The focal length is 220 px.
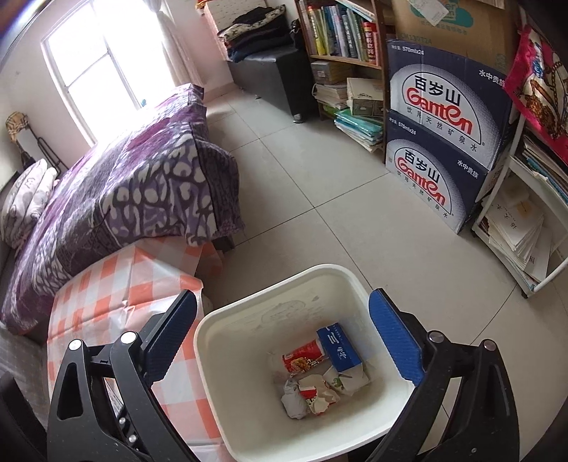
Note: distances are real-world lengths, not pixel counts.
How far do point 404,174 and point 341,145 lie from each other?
324 millimetres

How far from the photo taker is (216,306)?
0.55m

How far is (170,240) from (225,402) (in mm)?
384

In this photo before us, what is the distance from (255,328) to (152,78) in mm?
2520

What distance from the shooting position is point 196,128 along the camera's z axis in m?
0.52

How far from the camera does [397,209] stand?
59.9 cm

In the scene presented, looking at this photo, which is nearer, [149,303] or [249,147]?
[149,303]

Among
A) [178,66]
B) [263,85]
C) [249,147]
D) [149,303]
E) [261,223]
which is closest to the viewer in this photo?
[149,303]

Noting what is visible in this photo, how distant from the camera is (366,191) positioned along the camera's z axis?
67.0cm

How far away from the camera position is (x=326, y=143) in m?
0.88

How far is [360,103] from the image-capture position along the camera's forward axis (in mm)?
611

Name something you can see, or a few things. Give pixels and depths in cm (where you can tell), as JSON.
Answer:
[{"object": "grey paper wad", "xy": [292, 399], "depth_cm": 33.4}, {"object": "blue carton", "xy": [336, 346], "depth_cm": 36.6}, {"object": "red crumpled cup", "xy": [316, 390], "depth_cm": 32.2}, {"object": "bookshelf", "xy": [341, 32]}, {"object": "white bin", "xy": [306, 283], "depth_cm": 27.3}, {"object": "red packet", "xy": [301, 357], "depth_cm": 38.9}]

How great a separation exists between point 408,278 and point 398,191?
305 mm

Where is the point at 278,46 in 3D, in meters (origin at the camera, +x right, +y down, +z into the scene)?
(-0.040, -1.253, 1.087)

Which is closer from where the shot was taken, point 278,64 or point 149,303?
point 149,303

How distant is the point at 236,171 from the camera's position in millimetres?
483

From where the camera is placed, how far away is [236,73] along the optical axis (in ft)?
4.93

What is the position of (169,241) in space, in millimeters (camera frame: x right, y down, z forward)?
(-273, 23, 469)
